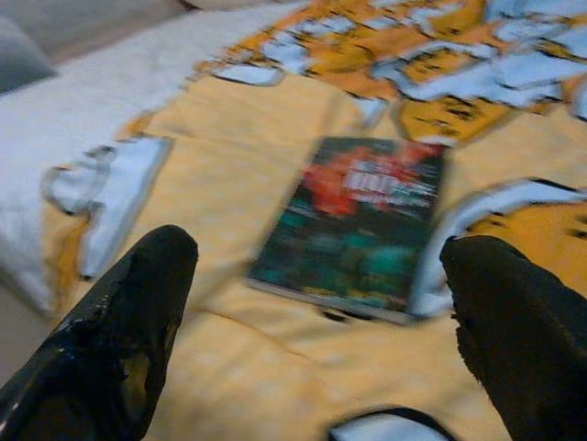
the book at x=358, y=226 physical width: 134 millimeters
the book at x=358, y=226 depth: 325 millimeters
